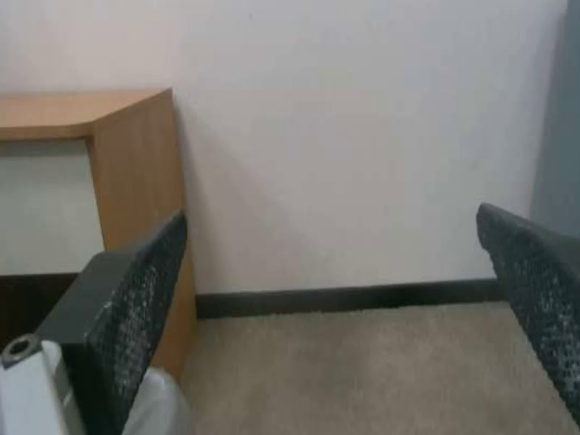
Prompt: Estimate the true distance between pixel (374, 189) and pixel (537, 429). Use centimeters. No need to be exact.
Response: Roughly 48 centimeters.

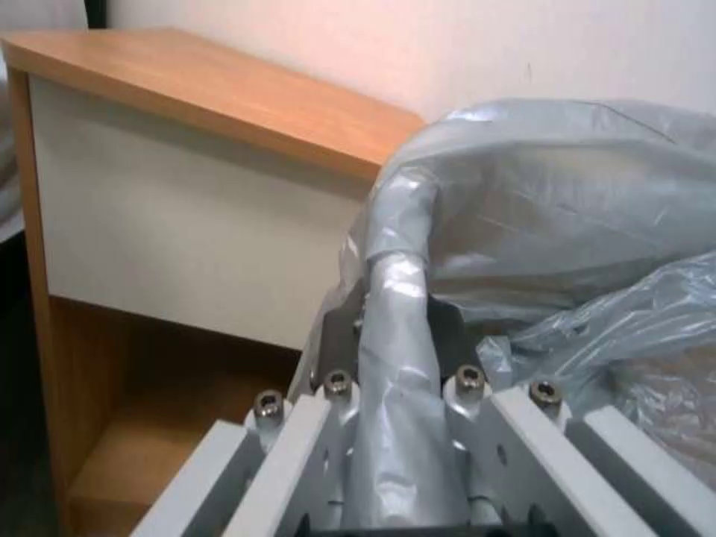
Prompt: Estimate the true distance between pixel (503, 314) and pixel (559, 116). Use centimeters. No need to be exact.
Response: Roughly 7 centimeters.

